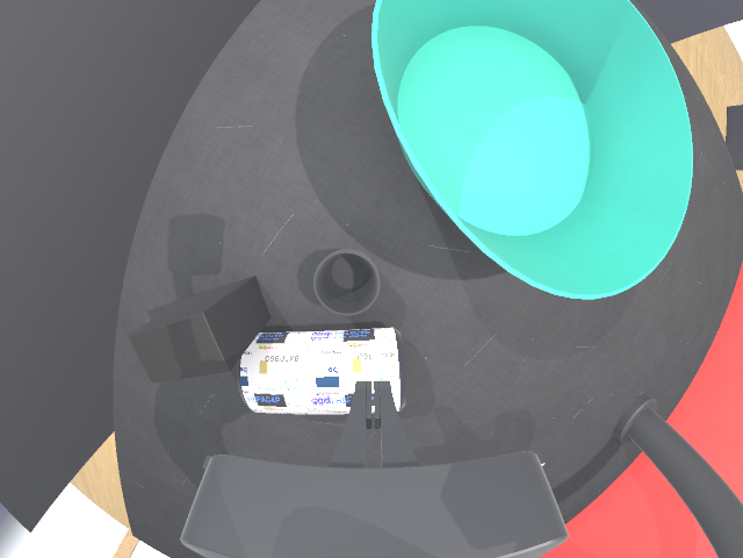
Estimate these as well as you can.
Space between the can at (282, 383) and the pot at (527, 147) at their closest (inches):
3.4 inches
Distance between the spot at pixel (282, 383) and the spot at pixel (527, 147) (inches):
10.5 inches
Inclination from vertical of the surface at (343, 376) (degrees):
62 deg
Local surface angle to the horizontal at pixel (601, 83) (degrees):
79 deg
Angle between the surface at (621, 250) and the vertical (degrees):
11 deg
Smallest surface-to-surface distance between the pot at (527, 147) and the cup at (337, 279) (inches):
2.2 inches
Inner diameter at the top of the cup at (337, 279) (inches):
1.7 inches
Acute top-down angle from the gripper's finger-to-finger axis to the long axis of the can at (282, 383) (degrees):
2 deg
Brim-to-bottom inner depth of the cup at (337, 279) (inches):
1.4 inches
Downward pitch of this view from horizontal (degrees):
76 deg
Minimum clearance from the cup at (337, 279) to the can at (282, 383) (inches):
0.7 inches
